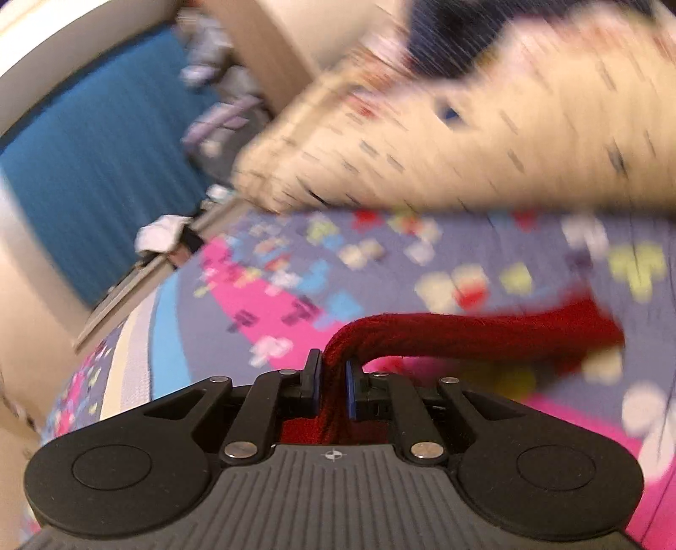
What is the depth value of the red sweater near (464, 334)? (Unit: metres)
About 0.147 m.

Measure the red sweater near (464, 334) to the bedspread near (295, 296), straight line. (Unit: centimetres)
About 40.0 cm.

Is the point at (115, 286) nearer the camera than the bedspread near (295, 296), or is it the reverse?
The bedspread near (295, 296), by the look of it.

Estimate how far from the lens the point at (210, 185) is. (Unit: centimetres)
Close to 217.2 cm.

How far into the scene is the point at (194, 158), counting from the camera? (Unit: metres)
Maybe 2.017 m.

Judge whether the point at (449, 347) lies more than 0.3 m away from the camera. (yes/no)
No.

